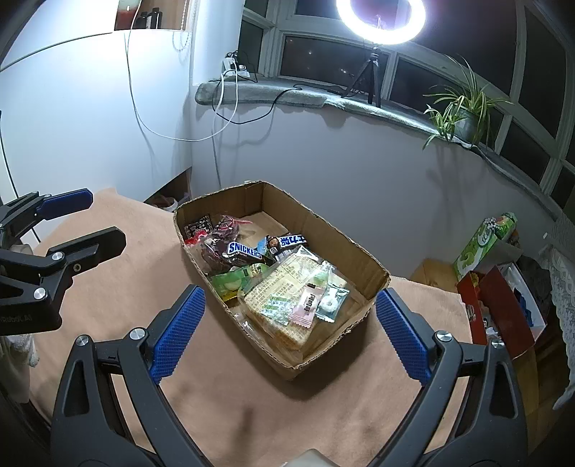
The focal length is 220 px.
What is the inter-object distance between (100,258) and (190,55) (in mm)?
751

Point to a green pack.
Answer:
(237,280)

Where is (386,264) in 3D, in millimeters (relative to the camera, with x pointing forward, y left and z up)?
(806, -384, -150)

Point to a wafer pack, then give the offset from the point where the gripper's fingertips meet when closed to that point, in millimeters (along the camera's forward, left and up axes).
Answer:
[283, 305], offset (91, 7, -46)

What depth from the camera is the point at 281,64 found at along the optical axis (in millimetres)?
1115

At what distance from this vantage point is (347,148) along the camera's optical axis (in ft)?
1.962

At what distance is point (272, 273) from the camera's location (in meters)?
0.243

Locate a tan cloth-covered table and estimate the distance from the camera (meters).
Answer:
(125, 287), 0.238 meters

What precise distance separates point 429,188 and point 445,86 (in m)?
0.928

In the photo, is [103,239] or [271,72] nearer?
[103,239]

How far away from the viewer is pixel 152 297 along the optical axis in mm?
238

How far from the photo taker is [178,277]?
0.887ft

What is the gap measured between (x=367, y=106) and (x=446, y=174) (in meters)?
0.314

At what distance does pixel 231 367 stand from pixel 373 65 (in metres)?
0.752

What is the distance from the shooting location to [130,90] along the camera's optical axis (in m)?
0.375

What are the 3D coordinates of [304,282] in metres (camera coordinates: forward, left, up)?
(0.240, -0.017, -0.062)

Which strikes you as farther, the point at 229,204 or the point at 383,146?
the point at 383,146

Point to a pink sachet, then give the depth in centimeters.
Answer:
[306, 305], 21.9 centimeters

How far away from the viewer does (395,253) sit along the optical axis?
2.514 ft

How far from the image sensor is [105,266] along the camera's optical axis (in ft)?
0.828

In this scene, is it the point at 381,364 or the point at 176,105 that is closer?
the point at 381,364

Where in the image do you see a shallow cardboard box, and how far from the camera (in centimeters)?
(344,247), 28.8 centimeters
